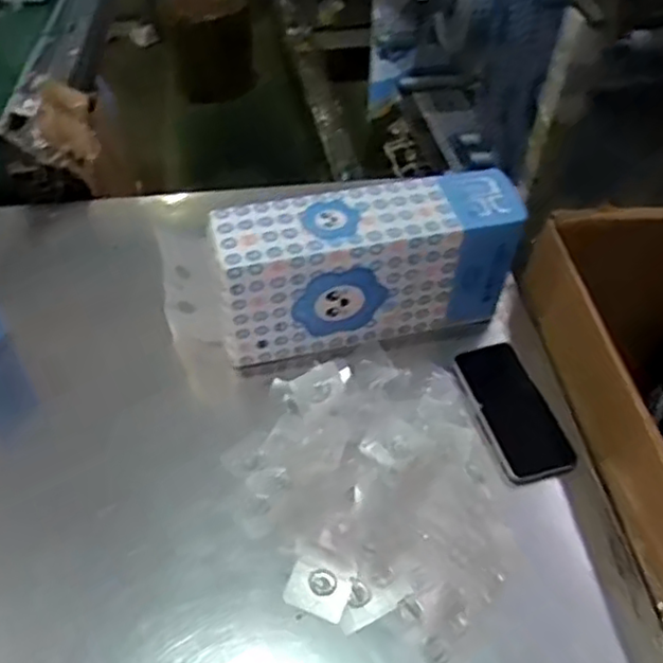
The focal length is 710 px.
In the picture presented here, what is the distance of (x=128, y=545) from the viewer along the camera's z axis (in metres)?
0.68

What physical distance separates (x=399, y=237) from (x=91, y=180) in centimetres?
52.7

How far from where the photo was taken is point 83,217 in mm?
1003

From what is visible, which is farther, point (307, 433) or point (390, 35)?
point (390, 35)

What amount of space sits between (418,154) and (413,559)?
1.55 m

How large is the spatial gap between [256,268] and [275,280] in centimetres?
2.8

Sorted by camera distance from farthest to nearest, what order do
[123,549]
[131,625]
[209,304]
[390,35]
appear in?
[390,35]
[209,304]
[123,549]
[131,625]

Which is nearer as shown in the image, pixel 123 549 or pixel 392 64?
pixel 123 549

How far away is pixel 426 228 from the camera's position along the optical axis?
2.340ft

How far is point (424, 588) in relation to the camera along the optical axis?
2.087 ft

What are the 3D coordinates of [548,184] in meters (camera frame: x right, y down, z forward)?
(0.381, -0.258, 1.246)

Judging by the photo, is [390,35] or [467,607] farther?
[390,35]

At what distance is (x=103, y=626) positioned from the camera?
0.62 metres

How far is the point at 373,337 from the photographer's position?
0.81 metres

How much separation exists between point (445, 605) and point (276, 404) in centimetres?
26.7

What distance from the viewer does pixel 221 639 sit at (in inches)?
24.09

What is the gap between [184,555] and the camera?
0.66 meters

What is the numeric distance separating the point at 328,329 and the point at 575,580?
0.35 metres

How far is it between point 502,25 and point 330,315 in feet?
3.59

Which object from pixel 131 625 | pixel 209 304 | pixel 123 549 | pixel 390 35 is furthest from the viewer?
pixel 390 35

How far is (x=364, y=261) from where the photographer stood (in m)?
0.72

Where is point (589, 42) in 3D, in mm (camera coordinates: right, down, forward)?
(392, -439, 1078)

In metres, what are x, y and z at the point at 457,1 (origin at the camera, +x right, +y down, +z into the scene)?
(0.328, -0.862, 1.853)
